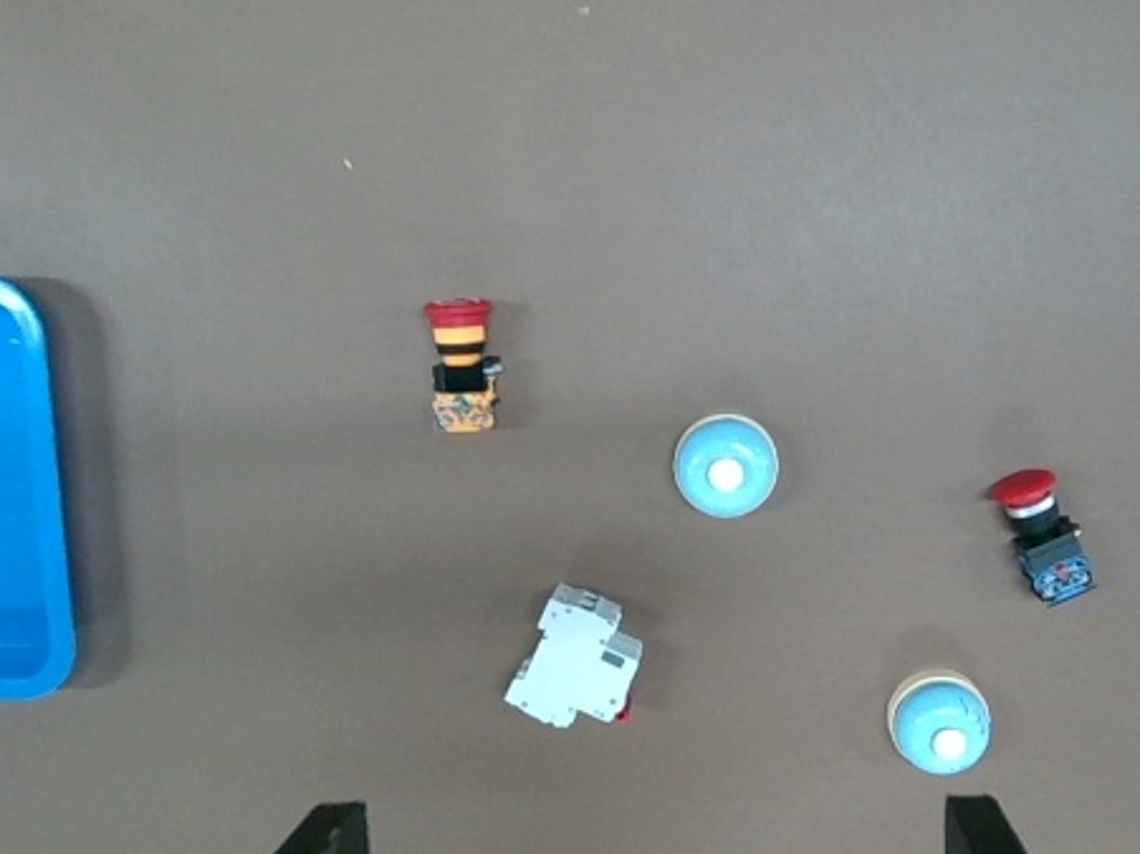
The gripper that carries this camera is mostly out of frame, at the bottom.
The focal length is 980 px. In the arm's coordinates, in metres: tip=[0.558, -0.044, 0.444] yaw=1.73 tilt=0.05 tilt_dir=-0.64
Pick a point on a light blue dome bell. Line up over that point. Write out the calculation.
Light blue dome bell: pixel (724, 456)
Going straight down, the gripper lands at: (721, 454)
Offset right in the image ≈ 0.002 m
Offset up in the image ≈ -0.001 m
Image right, in the arm's axes = (cos(yaw), sin(yaw)) = (cos(1.73), sin(1.73)) = (-0.159, 0.987)
Image up, in the arm's axes = (-sin(yaw), cos(yaw)) = (-0.987, -0.159)
Move = offset right × image right + offset up × image up = 0.002 × (-0.159, 0.987) + (-0.001) × (-0.987, -0.159) = (0.001, 0.002) m
Target = tip + move = (0.558, -0.044) + (0.001, 0.002) = (0.559, -0.042) m
Length of the move = √(0.001² + 0.002²) = 0.002 m
Lined up before moving (within 0.02 m)? 0.002 < 0.02, so yes
